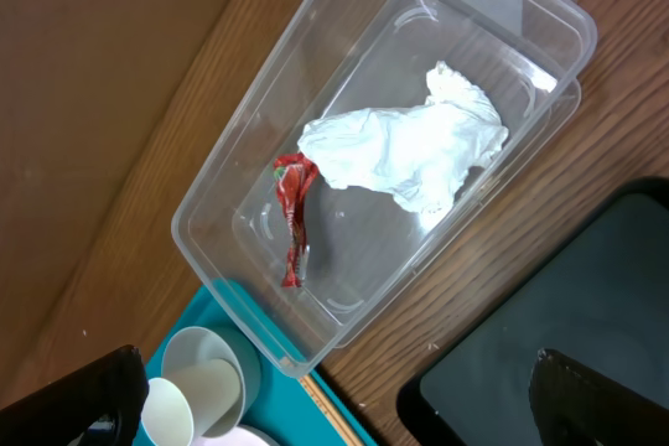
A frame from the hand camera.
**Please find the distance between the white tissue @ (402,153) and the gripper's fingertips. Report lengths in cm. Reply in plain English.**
The gap between the jaw tips and the white tissue @ (402,153) is about 26.4 cm.

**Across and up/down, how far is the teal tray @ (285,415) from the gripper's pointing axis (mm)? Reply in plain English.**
The alignment correction needed for the teal tray @ (285,415) in the tool frame is 57 mm to the left and 309 mm down.

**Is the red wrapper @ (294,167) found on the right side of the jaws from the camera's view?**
No.

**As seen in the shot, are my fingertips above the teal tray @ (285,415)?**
Yes.

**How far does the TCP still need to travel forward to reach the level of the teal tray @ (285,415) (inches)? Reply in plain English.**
To be level with the teal tray @ (285,415), the gripper must still advance 9.5 in.

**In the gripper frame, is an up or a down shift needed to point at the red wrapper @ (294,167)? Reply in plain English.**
In the tool frame, pointing straight at the red wrapper @ (294,167) requires the gripper to move down.

